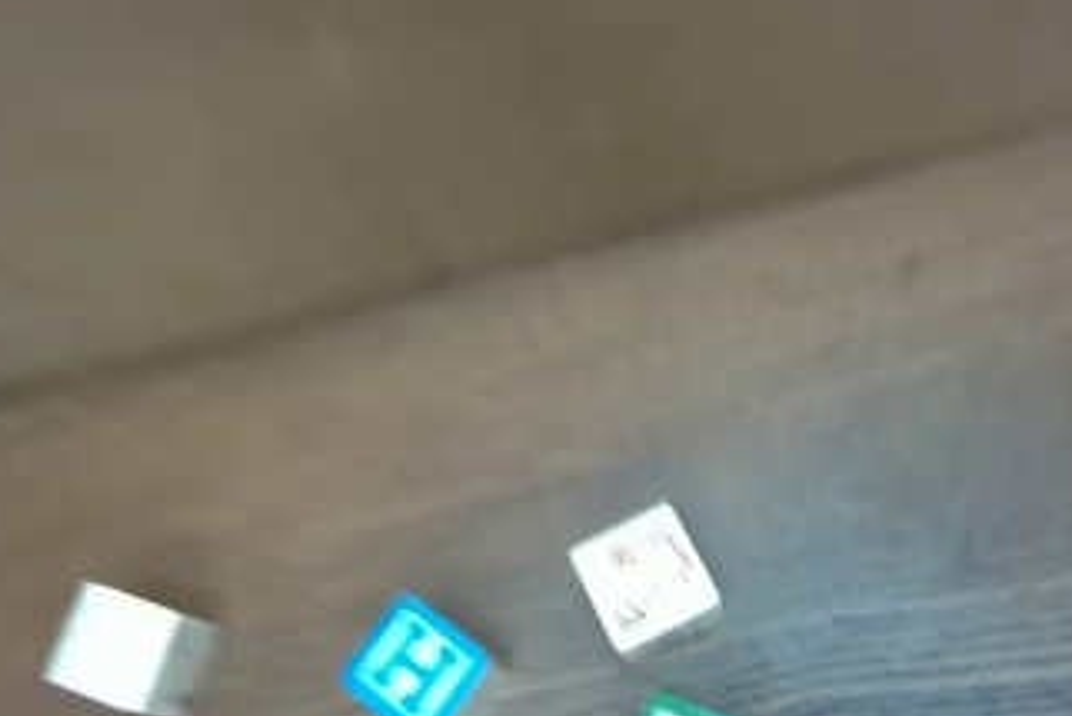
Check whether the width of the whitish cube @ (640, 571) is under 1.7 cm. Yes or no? No.
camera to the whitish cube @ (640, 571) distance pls 28.2 cm.
